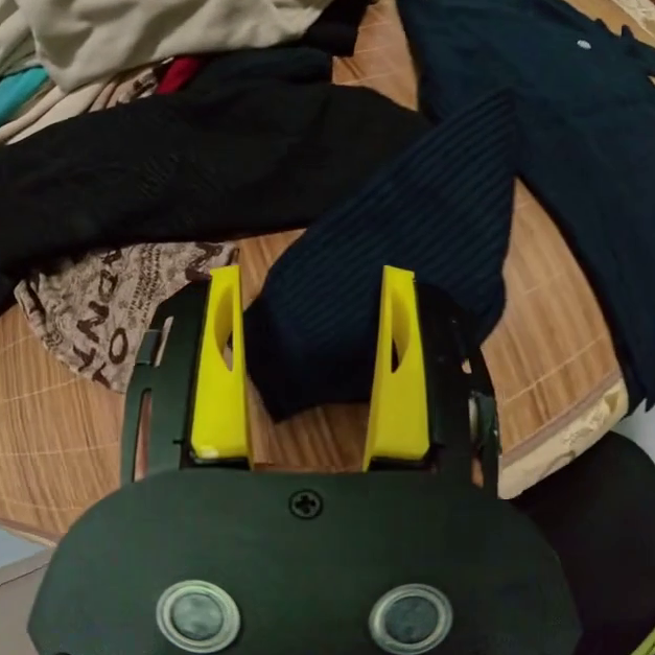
the point at (254,156) depth (from camera) = 22.9 cm
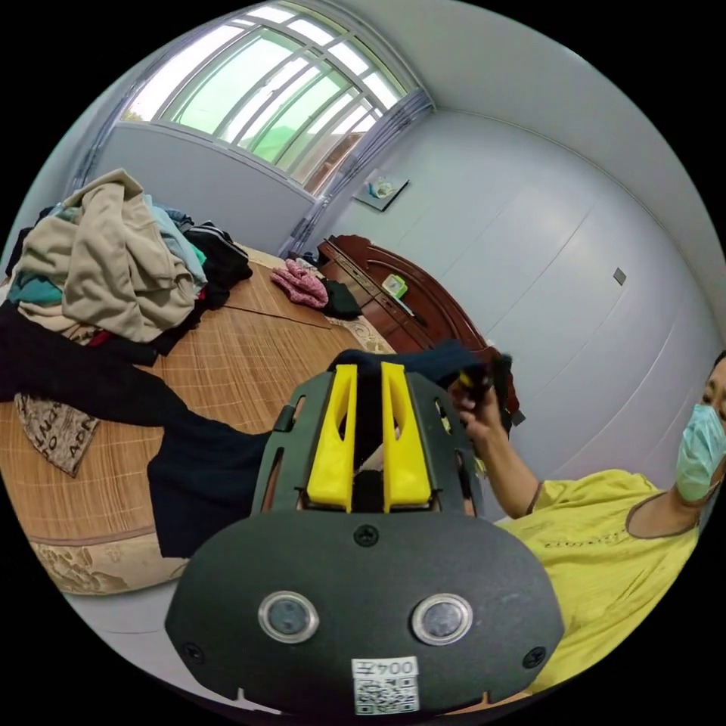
the point at (528,426) depth (from camera) = 154.3 cm
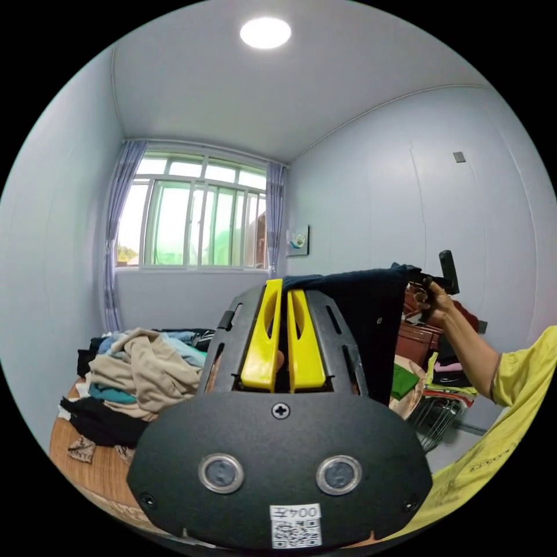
the point at (222,258) depth (from camera) = 304.5 cm
